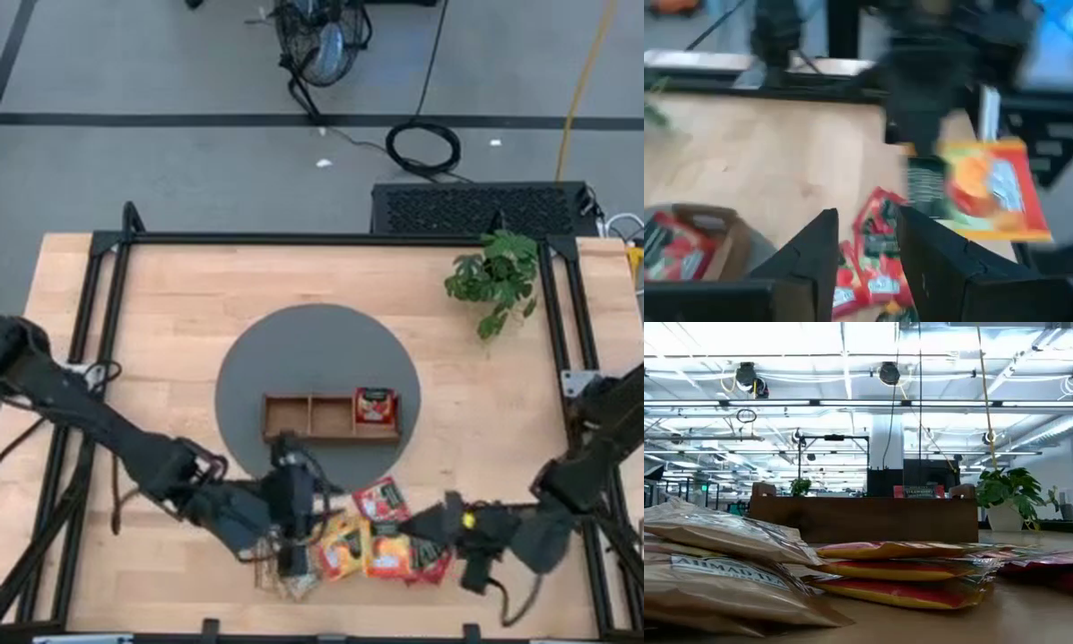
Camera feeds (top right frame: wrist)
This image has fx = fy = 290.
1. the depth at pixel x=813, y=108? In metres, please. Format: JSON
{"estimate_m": 0.530}
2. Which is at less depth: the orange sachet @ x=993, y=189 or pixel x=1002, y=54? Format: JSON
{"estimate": "orange sachet @ x=993, y=189"}
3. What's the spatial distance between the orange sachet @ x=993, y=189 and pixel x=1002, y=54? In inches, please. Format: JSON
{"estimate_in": 4.3}
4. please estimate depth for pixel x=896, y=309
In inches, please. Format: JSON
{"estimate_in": 11.0}
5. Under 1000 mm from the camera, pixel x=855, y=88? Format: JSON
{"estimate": true}
